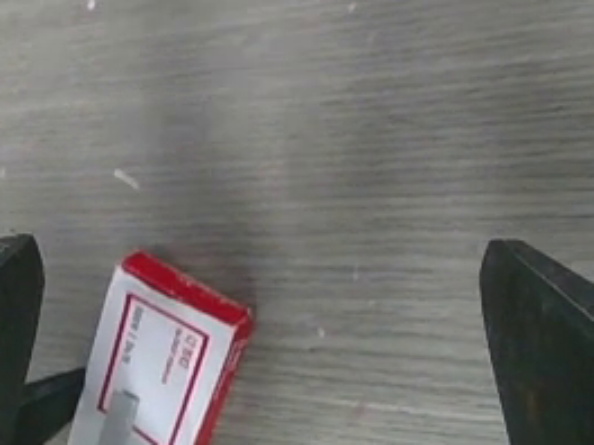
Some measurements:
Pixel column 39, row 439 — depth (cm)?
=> 25.1 cm
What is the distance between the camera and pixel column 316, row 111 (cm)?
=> 22.2 cm
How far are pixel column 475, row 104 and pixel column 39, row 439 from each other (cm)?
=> 15.2 cm
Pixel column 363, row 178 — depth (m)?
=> 0.220 m
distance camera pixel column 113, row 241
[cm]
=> 25.8 cm
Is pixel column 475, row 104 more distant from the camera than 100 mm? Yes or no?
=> yes
